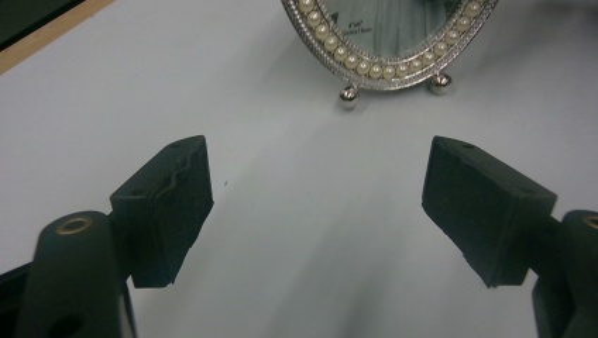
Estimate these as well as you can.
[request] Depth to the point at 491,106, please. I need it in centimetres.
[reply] 17.9 centimetres
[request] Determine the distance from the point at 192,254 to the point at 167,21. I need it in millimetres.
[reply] 237 millimetres
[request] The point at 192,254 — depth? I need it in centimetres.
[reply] 15.1 centimetres
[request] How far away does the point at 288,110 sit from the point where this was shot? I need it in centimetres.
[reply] 19.9 centimetres
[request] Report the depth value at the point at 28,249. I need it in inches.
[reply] 6.5 inches
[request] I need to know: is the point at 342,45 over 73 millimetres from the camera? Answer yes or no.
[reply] yes
